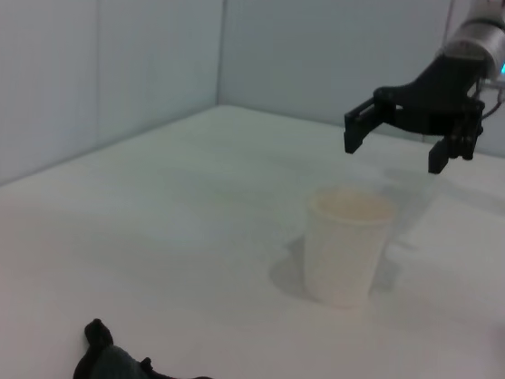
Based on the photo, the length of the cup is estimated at 10.1 centimeters.
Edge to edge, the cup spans 5.9 centimeters.
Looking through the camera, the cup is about 42.4 centimeters away.
